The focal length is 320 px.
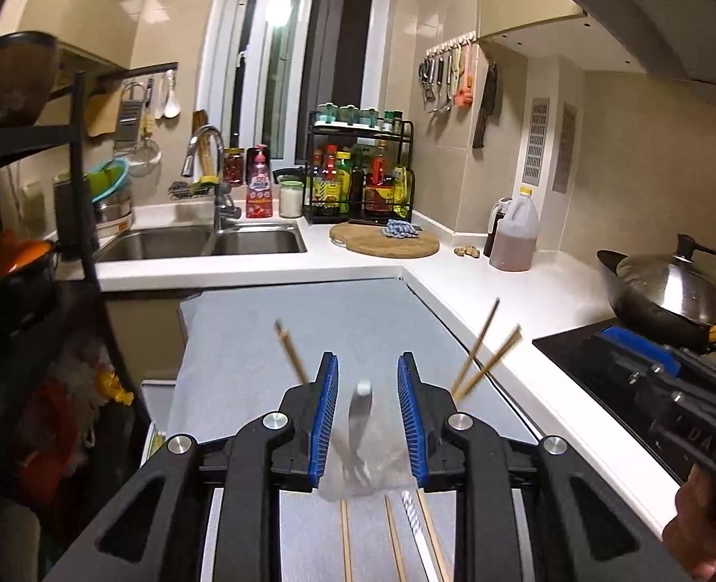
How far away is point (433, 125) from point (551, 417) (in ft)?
3.32

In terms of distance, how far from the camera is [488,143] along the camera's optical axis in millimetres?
852

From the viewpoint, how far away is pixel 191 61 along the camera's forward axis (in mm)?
864

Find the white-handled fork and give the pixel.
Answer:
[361, 426]

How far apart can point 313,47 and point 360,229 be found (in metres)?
0.85

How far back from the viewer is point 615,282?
397 mm

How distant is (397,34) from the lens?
1.03 metres

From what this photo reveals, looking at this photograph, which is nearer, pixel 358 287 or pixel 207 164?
pixel 358 287

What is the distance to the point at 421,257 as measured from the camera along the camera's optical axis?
2.957 ft

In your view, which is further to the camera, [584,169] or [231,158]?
[231,158]

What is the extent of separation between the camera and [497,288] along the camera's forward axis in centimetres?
74.7

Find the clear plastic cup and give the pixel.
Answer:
(368,477)

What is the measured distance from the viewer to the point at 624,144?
61.4 centimetres

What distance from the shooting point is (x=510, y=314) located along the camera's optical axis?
2.048 ft

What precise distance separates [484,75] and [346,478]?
3.422ft

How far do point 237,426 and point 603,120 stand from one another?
121.3 cm

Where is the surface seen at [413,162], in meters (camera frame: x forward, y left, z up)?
(1.174, -0.219, 0.509)

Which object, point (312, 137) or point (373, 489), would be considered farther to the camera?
point (312, 137)

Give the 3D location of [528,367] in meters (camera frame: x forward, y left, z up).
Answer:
(0.457, -0.279, -0.128)
